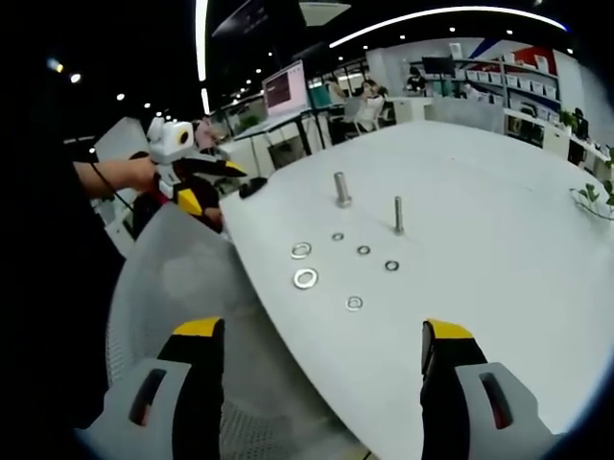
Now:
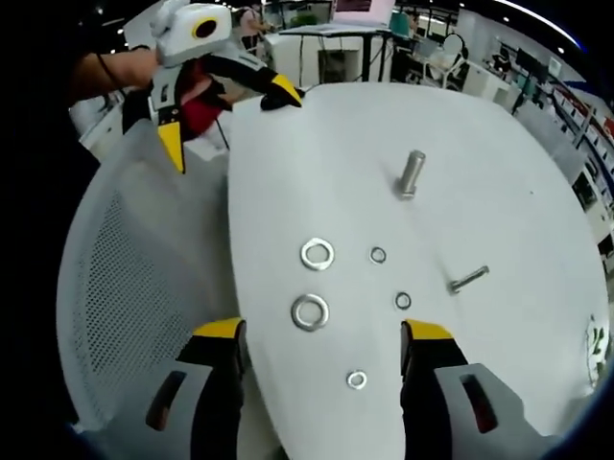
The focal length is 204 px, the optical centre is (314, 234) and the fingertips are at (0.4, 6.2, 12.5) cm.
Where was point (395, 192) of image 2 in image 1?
[338, 204]
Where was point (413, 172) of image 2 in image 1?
[342, 187]
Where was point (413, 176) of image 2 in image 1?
[344, 189]
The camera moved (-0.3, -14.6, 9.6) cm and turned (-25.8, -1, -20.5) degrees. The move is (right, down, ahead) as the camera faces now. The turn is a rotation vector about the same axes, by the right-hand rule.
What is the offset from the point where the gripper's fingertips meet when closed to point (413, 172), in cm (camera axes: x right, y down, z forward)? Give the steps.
Match in image 1: (342, 187)
Lens distortion: noticeable, but triangulation still works here
Without the rotation = (342, 187) rotated by (25.8, 1, 20.5) degrees = (390, 91)
Shift in y = 91 - 172 = -81 px
Pixels from centre = 91 - 234 = -143 px
Depth = (focal length * move down - pixels from centre * move ahead) / shift = (204 * (-14.6) - (-143) * 9.6) / (-81) = (-2978.4 - (-1372.8)) / (-81) = -1605.6 / (-81) = 19.8 cm
Right of the camera: about 10.8 cm
Down from the camera: about -6.8 cm
Offset = (right, down, depth) - fingertips = (10.8, -6.8, 19.8) - (0.4, 6.2, 12.5) = (10.4, -13.0, 7.3) cm
Between the fingers? no
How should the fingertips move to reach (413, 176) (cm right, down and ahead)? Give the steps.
Match in image 1: (344, 189)
Lens distortion: noticeable, but triangulation still works here
Without the rotation = (344, 189) rotated by (25.8, 1, 20.5) degrees = (391, 95)
Shift in y = 95 - 176 = -81 px
Pixels from centre = 95 - 234 = -139 px
Depth = (focal length * move down - pixels from centre * move ahead) / shift = (204 * (-14.6) - (-139) * 9.6) / (-81) = (-2978.4 - (-1334.4)) / (-81) = -1644 / (-81) = 20.3 cm
Right of the camera: about 11.0 cm
Down from the camera: about -6.5 cm
Offset = (right, down, depth) - fingertips = (11.0, -6.5, 20.3) - (0.4, 6.2, 12.5) = (10.6, -12.7, 7.8) cm
Between the fingers? no
